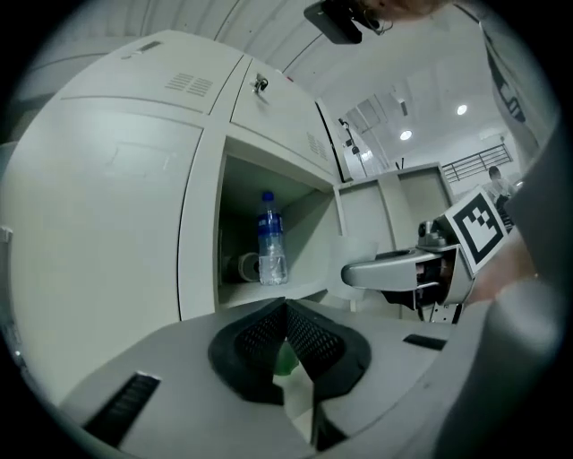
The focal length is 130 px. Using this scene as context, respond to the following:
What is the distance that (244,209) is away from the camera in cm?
44.6

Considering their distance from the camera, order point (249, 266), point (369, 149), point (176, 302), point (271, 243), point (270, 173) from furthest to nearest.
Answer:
point (369, 149) → point (249, 266) → point (271, 243) → point (270, 173) → point (176, 302)

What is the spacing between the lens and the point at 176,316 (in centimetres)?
8.1

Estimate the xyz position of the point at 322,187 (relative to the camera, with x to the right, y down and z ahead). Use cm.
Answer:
(8.0, -9.5, 29.4)

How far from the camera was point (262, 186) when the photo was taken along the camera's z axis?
0.32 metres

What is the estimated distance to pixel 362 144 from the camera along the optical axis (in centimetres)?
72.6

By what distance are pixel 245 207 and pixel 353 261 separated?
0.38 metres

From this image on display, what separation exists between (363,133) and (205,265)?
5.66 m

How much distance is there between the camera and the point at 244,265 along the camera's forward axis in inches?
14.28

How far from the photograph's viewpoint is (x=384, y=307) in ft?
0.70

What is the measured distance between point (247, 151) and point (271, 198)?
0.17m

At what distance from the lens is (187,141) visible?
11.3 centimetres

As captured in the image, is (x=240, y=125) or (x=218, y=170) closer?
(x=218, y=170)

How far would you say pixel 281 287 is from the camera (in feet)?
0.84

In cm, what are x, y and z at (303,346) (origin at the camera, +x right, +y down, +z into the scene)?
(1.0, 7.7, 7.3)

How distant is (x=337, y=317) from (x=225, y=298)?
169 millimetres

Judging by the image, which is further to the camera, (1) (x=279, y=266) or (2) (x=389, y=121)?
(2) (x=389, y=121)

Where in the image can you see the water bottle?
(271, 241)
